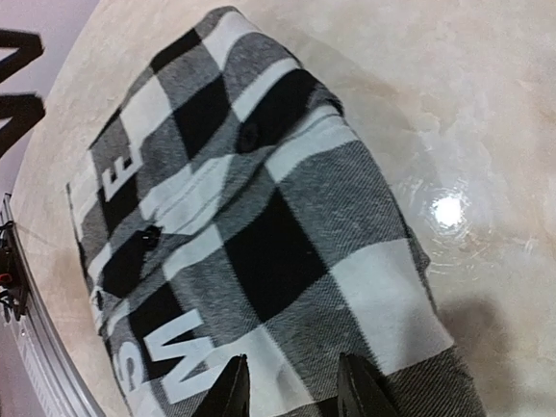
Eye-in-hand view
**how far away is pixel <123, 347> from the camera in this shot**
The camera is 15.8 cm from pixel <123, 347>.

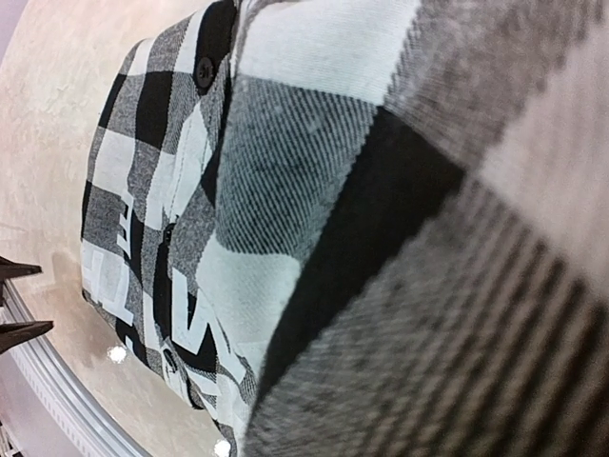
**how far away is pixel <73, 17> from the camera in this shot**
The camera is 25.2 cm from pixel <73, 17>.

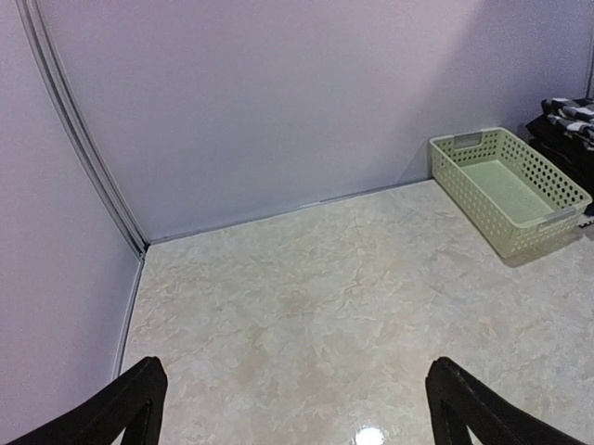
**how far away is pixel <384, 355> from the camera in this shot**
The camera is 36.7 cm from pixel <384, 355>.

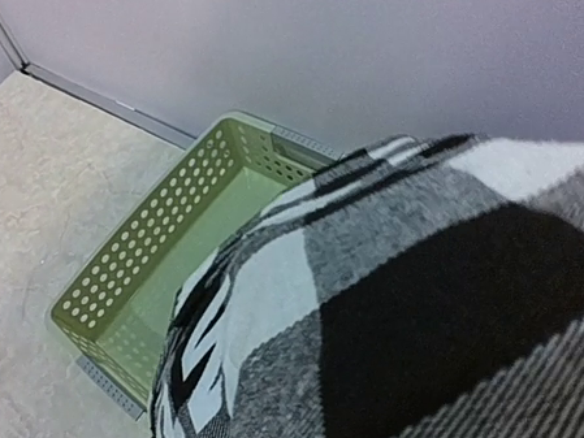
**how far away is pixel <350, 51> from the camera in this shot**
The camera is 31.0 cm from pixel <350, 51>.

